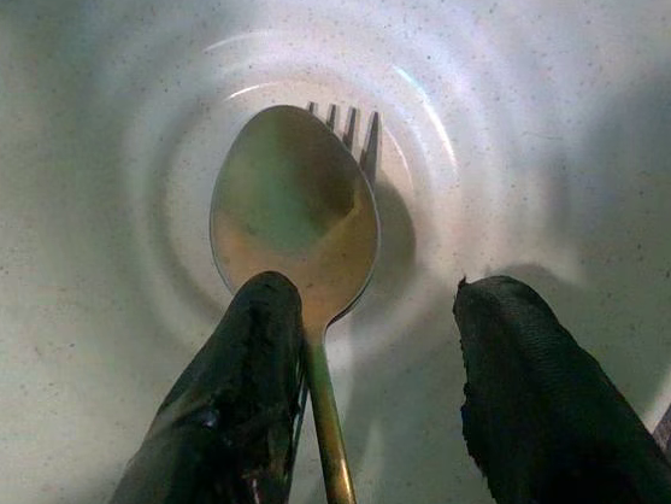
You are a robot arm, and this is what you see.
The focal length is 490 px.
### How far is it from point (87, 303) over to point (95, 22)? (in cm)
Approx. 6.4 centimeters

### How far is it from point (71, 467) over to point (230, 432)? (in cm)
Approx. 5.7 centimeters

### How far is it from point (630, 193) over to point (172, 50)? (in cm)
Approx. 11.1 centimeters

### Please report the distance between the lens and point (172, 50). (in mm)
Approx. 122 millimeters

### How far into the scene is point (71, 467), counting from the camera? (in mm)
Approx. 98 millimeters

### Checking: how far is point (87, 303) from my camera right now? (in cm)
Approx. 11.7 centimeters

